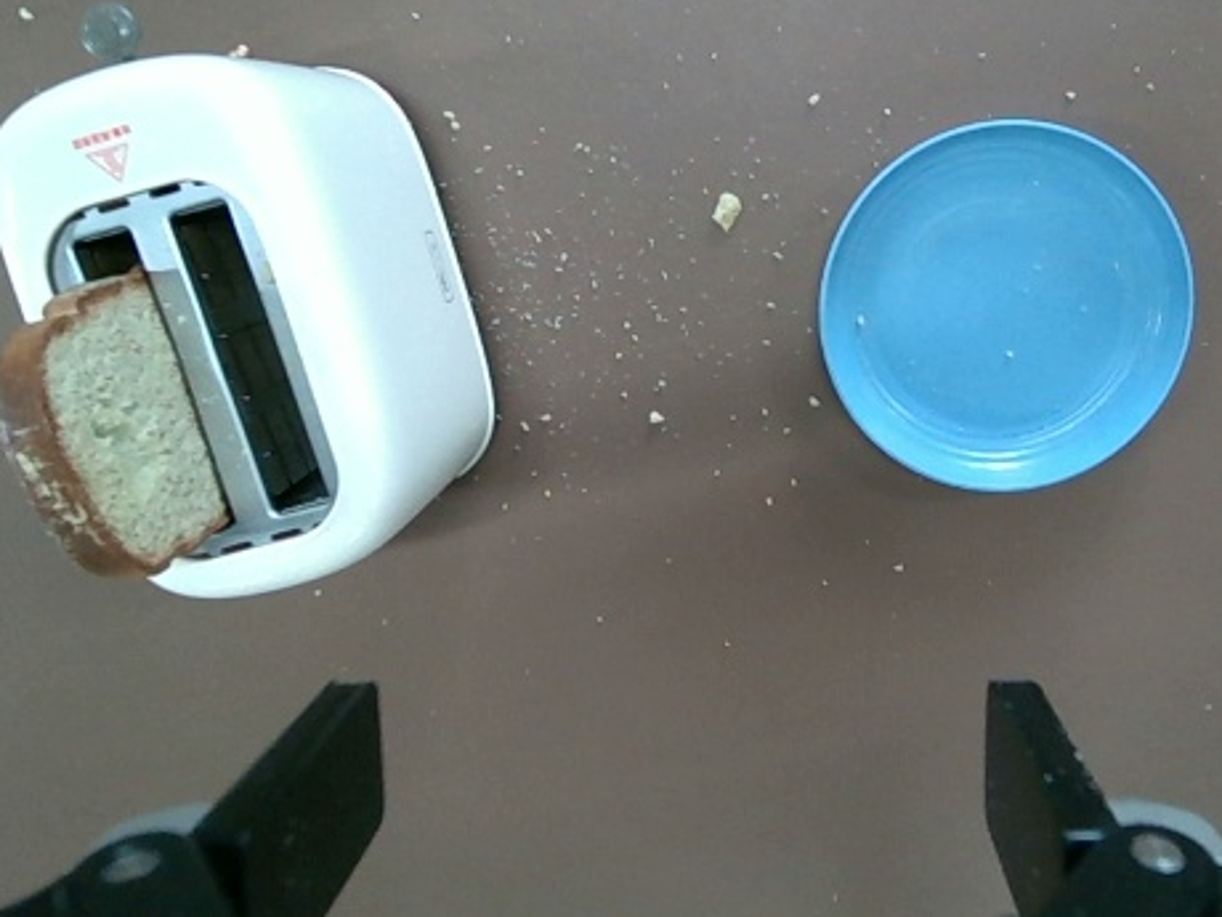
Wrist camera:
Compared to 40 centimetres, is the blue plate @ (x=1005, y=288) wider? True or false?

False.

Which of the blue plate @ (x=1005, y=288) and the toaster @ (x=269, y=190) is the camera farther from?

blue plate

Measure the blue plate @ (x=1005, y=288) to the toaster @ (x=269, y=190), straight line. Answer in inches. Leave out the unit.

14

